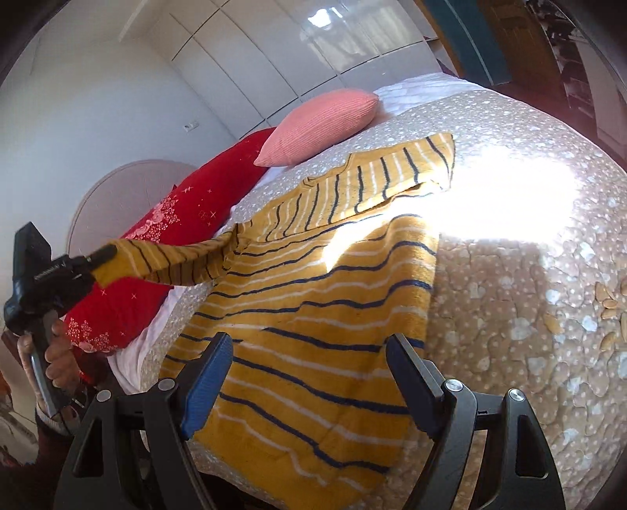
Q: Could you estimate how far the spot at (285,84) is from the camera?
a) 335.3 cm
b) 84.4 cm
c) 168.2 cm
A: c
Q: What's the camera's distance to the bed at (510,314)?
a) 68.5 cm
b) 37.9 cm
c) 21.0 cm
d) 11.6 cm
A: d
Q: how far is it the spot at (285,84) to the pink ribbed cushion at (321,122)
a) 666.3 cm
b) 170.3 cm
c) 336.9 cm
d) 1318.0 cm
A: b
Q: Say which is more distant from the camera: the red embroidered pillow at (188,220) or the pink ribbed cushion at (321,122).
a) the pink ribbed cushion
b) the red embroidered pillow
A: b
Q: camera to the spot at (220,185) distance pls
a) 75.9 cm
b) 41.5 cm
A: a
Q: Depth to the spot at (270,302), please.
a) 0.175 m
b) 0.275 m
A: b
